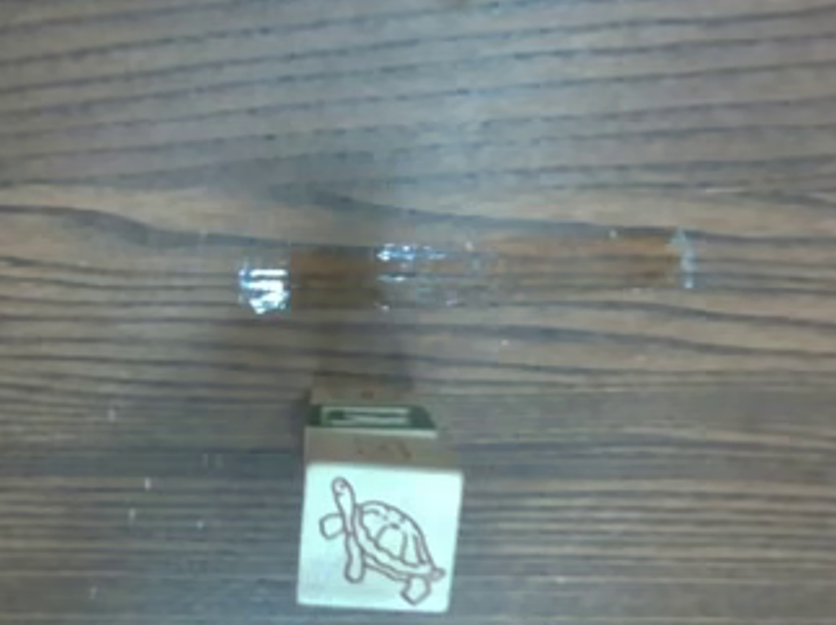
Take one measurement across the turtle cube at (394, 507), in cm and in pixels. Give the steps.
Real size: about 2.9 cm
Endpoints: (304, 503), (457, 510)
Size in the image = sqrt((457 - 304)^2 + (510 - 503)^2) = 153 px
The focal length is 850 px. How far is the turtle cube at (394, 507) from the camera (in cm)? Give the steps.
Depth = focal length * real size / size in the image = 850 * 2.9 / 153 = 16.1 cm
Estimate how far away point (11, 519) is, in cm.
24.9
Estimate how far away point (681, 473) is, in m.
0.259
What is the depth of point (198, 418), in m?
0.246
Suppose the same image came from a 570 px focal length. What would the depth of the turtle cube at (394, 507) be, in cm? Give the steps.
Depth = focal length * real size / size in the image = 570 * 2.9 / 153 = 10.8 cm
